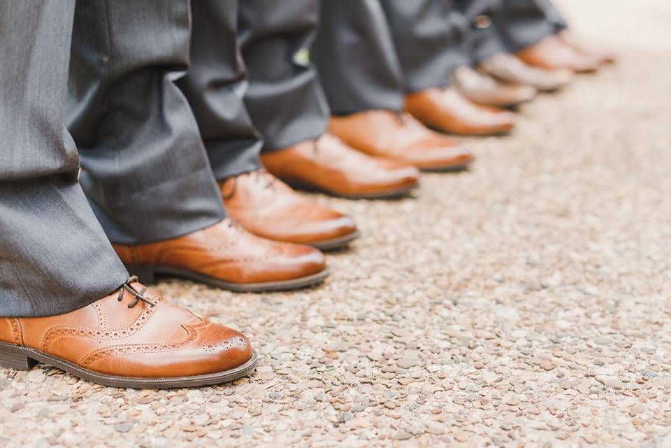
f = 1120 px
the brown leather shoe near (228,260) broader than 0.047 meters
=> Yes.
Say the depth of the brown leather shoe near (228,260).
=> The depth is 1.41 meters.
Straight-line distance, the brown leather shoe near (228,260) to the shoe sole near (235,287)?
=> About 0.04 meters.
